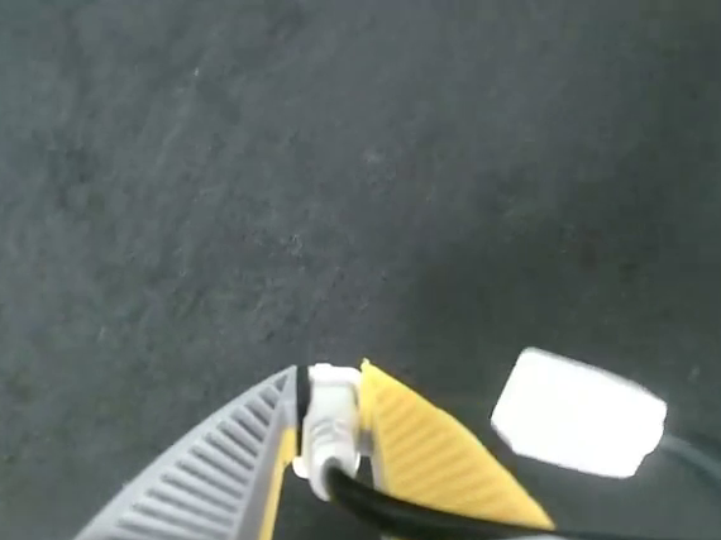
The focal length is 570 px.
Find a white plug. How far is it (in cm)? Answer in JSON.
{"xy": [330, 429], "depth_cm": 11.7}
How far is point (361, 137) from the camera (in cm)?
16.6
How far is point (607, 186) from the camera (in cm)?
18.0
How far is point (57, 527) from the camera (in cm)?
19.9
